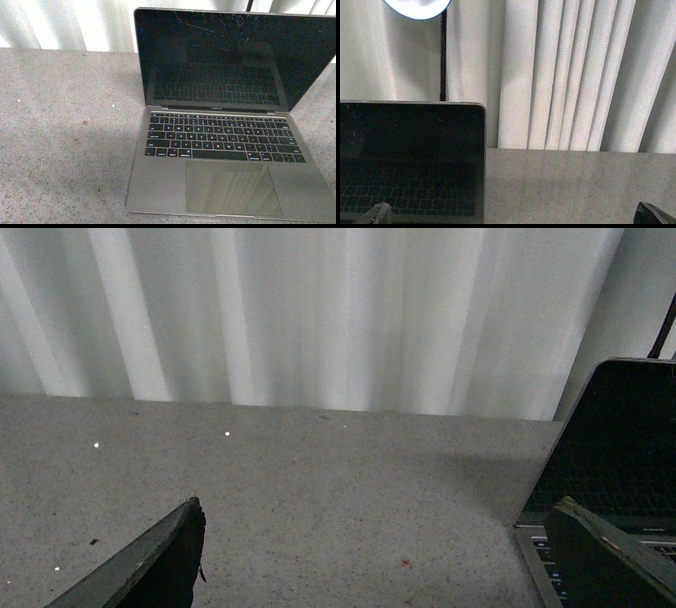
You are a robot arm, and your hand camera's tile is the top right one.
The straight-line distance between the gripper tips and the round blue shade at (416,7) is 0.375 meters.
